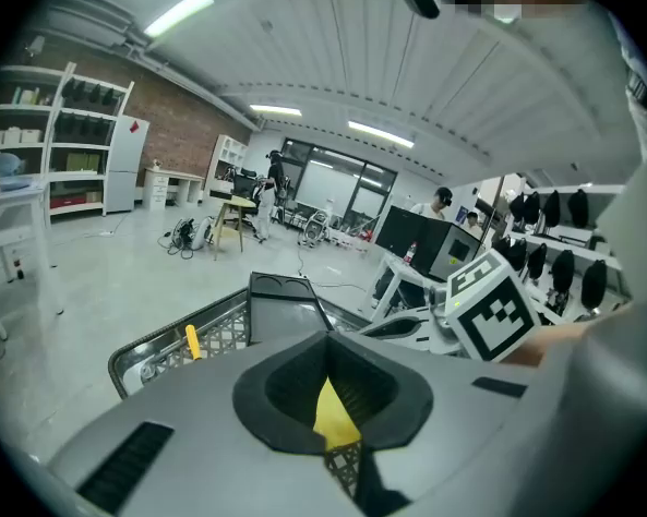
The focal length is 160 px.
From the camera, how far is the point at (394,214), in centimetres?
159.2
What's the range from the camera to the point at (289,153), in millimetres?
4271
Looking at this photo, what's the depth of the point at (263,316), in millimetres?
364
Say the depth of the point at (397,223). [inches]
61.4
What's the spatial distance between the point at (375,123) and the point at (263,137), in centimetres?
333.2
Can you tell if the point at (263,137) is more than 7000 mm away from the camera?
nope
